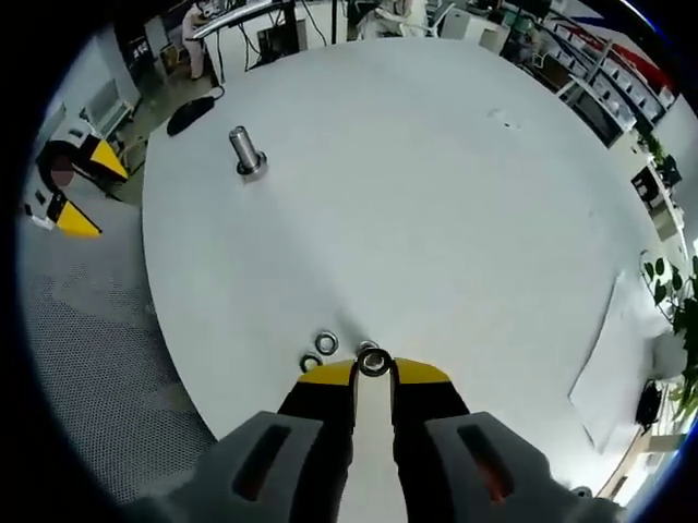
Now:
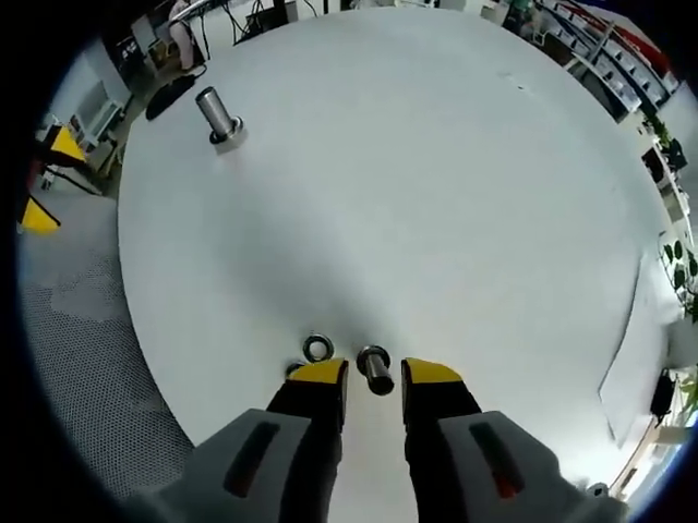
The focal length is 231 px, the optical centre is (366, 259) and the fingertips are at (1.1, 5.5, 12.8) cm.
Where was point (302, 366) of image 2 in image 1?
[314, 359]
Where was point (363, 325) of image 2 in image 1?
[363, 325]
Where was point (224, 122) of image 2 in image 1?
[250, 156]
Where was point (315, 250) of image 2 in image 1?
[325, 266]
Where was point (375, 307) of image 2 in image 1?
[371, 313]
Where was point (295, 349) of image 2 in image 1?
[307, 341]
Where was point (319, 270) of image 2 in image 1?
[328, 283]
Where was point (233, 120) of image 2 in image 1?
[258, 154]
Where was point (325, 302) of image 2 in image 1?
[333, 307]
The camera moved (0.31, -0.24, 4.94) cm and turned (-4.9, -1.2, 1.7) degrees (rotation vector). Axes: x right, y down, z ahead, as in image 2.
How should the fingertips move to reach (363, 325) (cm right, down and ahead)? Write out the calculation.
Same point in image 1: (363, 325)
Lens distortion: small
With the camera's turn undone = (363, 325) rotated by (4.9, 1.2, -1.7) degrees = (369, 304)
Disparity in y = 304 − 325 = -21 px
Pixels from centre = 304 − 259 = 45 px
Depth = (focal length × move down − pixels from centre × move ahead) ÷ disparity = (231 × (-0.24) − 45 × 4.94) ÷ (-21) = (-55.44 − 222.3) ÷ (-21) = -277.74 ÷ (-21) = 13.2 cm
Right of the camera = (x − centre x) × depth ÷ focal length = (363 − 366) × 13.2 ÷ 231 = -0.2 cm
Down from the camera = (y − centre y) × depth ÷ focal length = (325 − 259) × 13.2 ÷ 231 = 3.8 cm
Offset = (right, down, depth) − fingertips = (-0.2, 3.8, 13.2) − (1.1, 5.5, 12.8) = (-1.3, -1.7, 0.4) cm
Between the fingers? maybe
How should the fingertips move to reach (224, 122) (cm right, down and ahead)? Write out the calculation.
Same point in image 1: (250, 156)
Lens distortion: too large to triangulate
Depth ≈ 14.8 cm
Right of the camera ≈ -12.5 cm
Down from the camera ≈ -12.1 cm
Offset = (right, down, depth) − fingertips = (-12.5, -12.1, 14.8) − (1.1, 5.5, 12.8) = (-13.6, -17.6, 2.0) cm
Between the fingers? no
